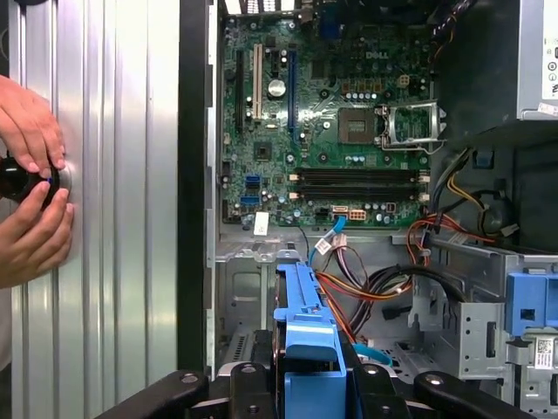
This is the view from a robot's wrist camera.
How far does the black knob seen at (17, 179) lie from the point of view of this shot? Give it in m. About 0.381 meters
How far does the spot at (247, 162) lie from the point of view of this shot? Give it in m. About 0.406 meters
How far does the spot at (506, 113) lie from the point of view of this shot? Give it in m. About 0.276 meters
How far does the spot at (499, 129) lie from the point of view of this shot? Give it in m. About 0.299 meters
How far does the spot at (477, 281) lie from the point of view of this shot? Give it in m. About 0.301 meters
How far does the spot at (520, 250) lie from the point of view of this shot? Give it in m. About 0.346 meters
